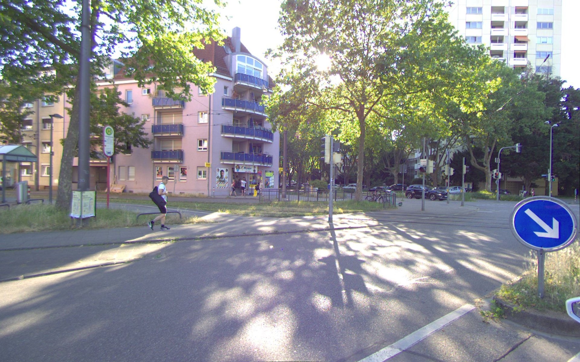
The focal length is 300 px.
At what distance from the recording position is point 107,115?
95.3 feet

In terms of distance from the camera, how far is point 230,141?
111 feet

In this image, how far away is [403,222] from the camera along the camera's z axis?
12.0 metres

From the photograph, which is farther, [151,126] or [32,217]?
[151,126]

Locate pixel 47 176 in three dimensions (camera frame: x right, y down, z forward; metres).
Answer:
(-30.01, -0.83, 36.44)

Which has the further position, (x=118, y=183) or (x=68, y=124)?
(x=118, y=183)

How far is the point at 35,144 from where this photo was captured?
33.5 meters

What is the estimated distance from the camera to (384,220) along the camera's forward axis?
41.3 ft

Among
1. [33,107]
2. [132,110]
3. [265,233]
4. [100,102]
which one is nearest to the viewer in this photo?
[265,233]

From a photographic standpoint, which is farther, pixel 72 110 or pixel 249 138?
pixel 249 138

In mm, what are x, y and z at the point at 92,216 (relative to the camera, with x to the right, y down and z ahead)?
(-7013, 1135, 10441)

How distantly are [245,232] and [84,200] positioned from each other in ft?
19.0

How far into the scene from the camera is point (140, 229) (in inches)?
369

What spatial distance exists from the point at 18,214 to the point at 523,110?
48.9m

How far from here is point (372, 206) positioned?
18549mm

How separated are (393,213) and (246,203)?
9309 mm

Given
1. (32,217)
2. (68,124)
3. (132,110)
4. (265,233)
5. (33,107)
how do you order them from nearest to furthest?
(265,233) < (32,217) < (68,124) < (132,110) < (33,107)

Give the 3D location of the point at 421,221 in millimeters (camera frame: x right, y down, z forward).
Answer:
(5433, 1537, 12458)

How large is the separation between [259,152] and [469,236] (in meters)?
26.4

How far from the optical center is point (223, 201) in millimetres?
21451

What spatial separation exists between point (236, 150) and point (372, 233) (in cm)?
2701

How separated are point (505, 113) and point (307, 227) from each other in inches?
1704

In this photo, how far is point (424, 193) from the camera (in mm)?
30707
